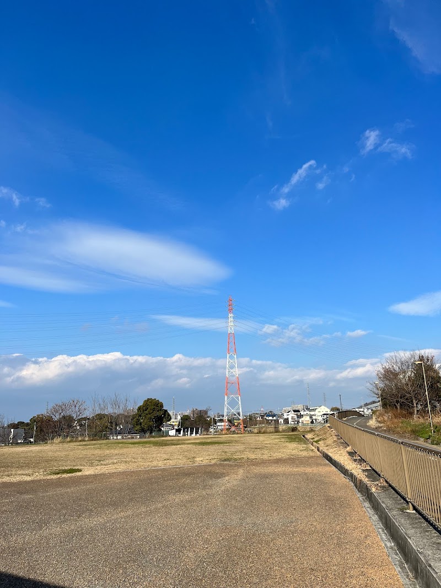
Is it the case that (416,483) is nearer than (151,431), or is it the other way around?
(416,483)

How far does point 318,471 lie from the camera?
43.7ft

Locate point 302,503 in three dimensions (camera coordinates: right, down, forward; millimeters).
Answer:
(1667, 4249, 8633)

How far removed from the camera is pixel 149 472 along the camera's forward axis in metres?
13.8

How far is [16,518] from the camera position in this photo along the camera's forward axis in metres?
7.70

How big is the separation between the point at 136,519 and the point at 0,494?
4.90 meters

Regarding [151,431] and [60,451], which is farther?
[151,431]

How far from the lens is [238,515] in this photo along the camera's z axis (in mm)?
7590

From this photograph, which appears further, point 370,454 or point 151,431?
point 151,431

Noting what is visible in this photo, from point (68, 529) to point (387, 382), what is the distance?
37.7m

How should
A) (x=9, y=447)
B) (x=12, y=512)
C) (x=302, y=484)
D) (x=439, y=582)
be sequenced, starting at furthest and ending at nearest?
(x=9, y=447) > (x=302, y=484) > (x=12, y=512) > (x=439, y=582)

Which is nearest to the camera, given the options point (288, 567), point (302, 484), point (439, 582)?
point (439, 582)

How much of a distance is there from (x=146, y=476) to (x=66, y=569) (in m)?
8.06

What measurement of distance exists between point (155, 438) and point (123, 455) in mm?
17427

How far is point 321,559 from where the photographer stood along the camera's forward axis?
5.31 m

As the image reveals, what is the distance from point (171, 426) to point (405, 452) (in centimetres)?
7474

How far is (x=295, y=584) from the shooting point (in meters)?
4.59

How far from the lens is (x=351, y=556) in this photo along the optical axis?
541 cm

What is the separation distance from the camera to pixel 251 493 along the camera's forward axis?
975cm

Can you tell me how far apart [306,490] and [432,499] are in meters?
4.57

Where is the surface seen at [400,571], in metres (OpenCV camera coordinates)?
(2.08, 3.20, 4.93)

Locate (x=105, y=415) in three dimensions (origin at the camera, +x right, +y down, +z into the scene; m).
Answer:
(-15.84, 16.71, 58.53)

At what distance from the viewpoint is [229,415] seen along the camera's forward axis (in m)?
52.1
